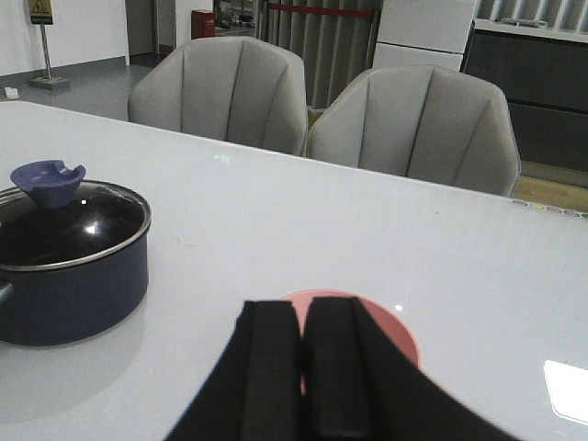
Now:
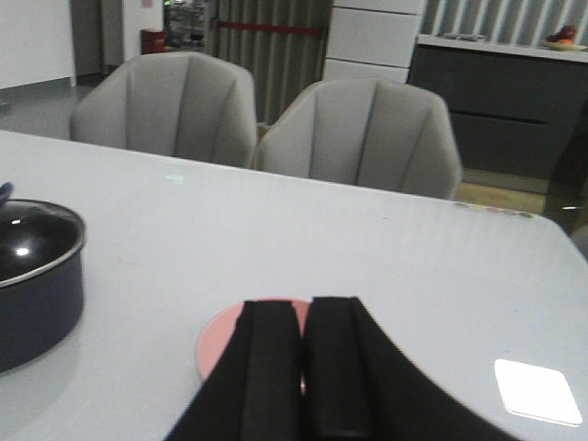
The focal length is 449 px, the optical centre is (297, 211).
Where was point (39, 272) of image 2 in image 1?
[109, 252]
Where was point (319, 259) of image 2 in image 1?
[368, 251]
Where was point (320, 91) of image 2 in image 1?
[372, 79]
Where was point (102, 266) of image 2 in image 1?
[161, 247]
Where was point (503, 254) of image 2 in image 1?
[560, 256]
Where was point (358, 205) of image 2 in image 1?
[409, 198]
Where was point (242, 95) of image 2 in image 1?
[294, 81]
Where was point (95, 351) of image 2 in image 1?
[156, 328]
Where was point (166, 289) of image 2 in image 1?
[221, 273]
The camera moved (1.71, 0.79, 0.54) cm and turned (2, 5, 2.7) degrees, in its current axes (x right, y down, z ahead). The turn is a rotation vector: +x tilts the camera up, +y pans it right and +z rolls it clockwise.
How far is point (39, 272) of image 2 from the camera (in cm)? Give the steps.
Same point in image 1: (109, 252)
Lens distortion: small
Without the rotation = (109, 252) rotated by (-2, -5, -2.7) degrees = (63, 280)
Parallax in x = 63 − 39 = 24 px
Pixels from centre = 63 − 297 = -234 px
Depth = (focal length × move right − pixels from centre × move ahead) ÷ parallax = (449 × 1.71 − (-234) × 0.54) ÷ 24 = (767.79 − (-126.36)) ÷ 24 = 894.15 ÷ 24 = 37.3 cm
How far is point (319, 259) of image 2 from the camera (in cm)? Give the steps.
Same point in image 1: (368, 251)
Lens distortion: small
Without the rotation = (368, 251) rotated by (-2, -5, -2.7) degrees = (331, 264)
Parallax in x = 331 − 319 = 12 px
Pixels from centre = 331 − 297 = 34 px
Depth = (focal length × move right − pixels from centre × move ahead) ÷ parallax = (449 × 1.71 − 34 × 0.54) ÷ 12 = (767.79 − 18.36) ÷ 12 = 749.43 ÷ 12 = 62.5 cm
